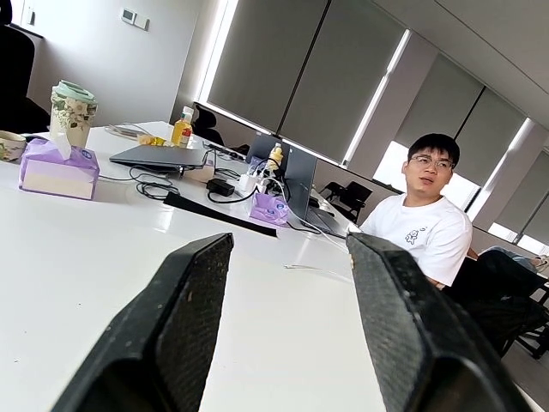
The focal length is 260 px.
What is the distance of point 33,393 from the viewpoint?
18.3cm

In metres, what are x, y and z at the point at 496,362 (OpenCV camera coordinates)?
(0.038, 0.025, 0.047)

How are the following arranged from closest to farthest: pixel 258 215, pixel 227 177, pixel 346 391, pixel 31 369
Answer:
1. pixel 31 369
2. pixel 346 391
3. pixel 258 215
4. pixel 227 177

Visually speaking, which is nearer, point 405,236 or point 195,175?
point 195,175

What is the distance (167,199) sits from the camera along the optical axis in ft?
1.994

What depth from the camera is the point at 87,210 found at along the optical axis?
436 mm

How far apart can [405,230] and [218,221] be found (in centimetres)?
83.4

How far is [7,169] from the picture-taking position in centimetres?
44.7

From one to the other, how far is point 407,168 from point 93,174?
3.423 feet

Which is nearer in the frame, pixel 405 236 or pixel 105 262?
pixel 105 262

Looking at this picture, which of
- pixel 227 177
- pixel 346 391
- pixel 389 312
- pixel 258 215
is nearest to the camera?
pixel 389 312

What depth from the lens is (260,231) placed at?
675mm

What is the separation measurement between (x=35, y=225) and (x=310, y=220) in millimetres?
758

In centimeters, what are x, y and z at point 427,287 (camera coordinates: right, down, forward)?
(3.4, 1.5, 6.2)

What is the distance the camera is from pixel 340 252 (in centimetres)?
79.2

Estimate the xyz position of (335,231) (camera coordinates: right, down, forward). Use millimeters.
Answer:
(198, 33, 984)

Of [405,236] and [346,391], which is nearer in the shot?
[346,391]

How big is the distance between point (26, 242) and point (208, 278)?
0.376 metres

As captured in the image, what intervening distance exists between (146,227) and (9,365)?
293mm

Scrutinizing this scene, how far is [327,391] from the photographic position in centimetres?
29.4

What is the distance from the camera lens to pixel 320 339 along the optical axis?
0.374m

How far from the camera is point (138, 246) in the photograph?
1.321 feet

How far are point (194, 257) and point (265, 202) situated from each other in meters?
0.695
